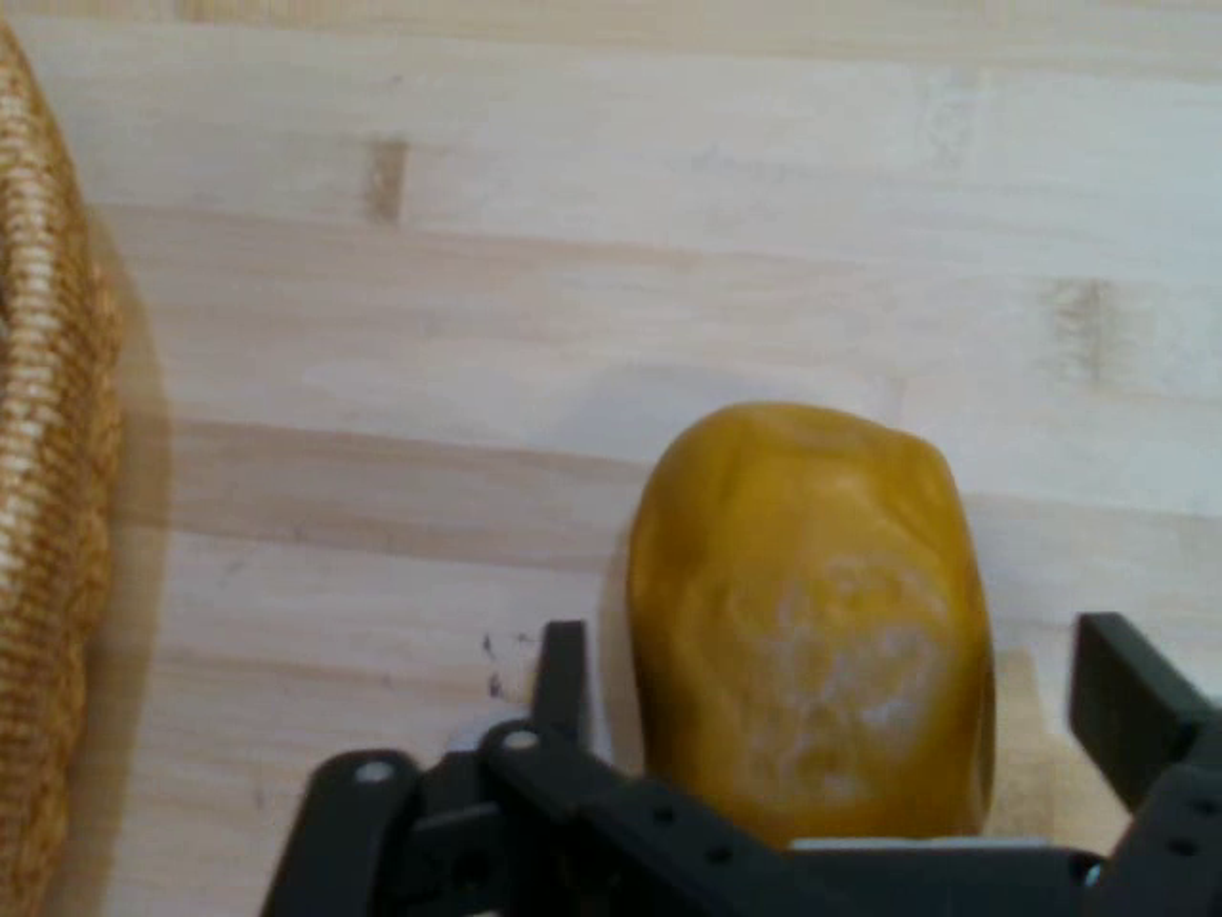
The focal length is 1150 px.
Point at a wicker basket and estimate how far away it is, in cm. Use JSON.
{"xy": [62, 333], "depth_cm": 17.3}
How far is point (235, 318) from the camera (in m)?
0.25
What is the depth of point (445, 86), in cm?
26.6
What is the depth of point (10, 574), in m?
0.16
